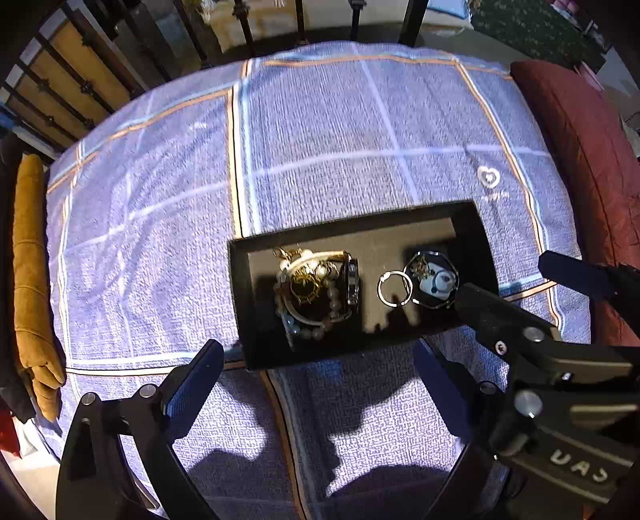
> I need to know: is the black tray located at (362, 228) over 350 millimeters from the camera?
no
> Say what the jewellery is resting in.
The jewellery is inside a dark, open rectangular tray.
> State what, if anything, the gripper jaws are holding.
The gripper jaws are open and holding nothing.
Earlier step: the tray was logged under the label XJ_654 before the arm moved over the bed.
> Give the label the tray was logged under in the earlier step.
XJ_654
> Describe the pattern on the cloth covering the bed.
It has a checked pattern of pale and orange-brown lines on a blue-purple background.
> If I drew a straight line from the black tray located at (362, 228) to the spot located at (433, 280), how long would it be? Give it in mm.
78
